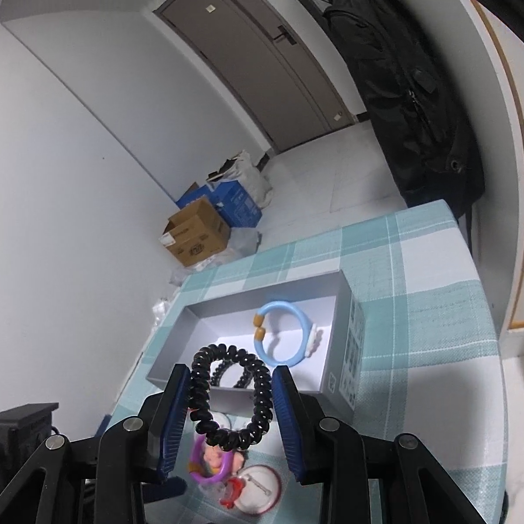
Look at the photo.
Centring the black backpack at x=425, y=135 horizontally in the frame: does it need to travel right or left?
=> left
Does the box at x=194, y=234 have a width smaller than 0.37 m? (yes/no)
=> yes
To reach the black backpack at x=425, y=135, which is stationary, would the box at x=194, y=234 move closer to the camera or farther from the camera?
=> closer
Taking the black backpack at x=425, y=135 as the reference point, is the white plastic bag at x=243, y=171 to the right or to the left in the picture?
=> left
